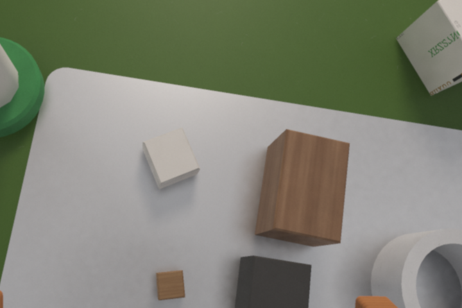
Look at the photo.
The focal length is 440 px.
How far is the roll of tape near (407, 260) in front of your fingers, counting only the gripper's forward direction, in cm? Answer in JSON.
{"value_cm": 22.2}
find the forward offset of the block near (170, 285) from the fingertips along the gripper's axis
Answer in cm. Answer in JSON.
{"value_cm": 22.2}
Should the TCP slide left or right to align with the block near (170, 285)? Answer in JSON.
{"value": "left"}
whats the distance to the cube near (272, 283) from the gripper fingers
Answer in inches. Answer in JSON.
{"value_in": 9.1}
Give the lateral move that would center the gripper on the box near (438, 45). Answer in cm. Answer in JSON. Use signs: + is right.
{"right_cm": 24.3}
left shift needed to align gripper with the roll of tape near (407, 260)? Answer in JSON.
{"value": false}
